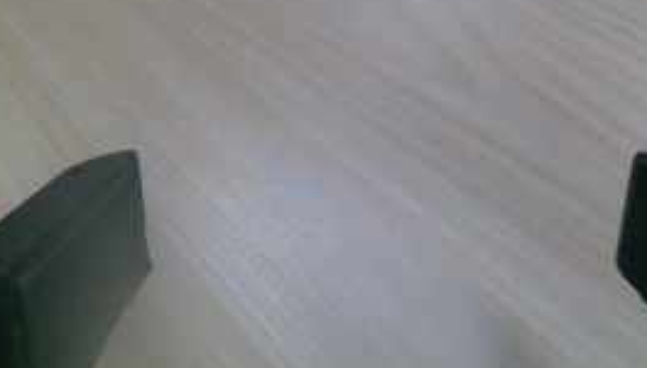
The camera sees the point at (52, 33) at a depth of 19.7 cm.
Straight-line distance, the point at (47, 293) to the point at (8, 236): 0.9 cm.
From where the picture was taken, the point at (79, 278) is about 7.4 cm away.
